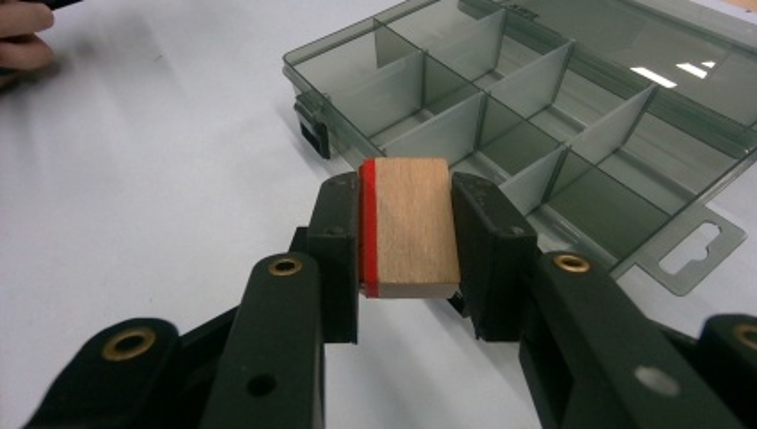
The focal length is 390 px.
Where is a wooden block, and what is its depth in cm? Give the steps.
Position in the image: (407, 245)
Edge pixels: (410, 159), (410, 297)
Size in the image = 297 - 159 = 138 px
Physical size ≈ 3.5 cm
Depth = focal length * physical size / size in the image = 390 * 3.5 / 138 = 9.9 cm
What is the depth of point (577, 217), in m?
0.180
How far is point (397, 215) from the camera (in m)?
0.098
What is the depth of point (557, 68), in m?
0.214
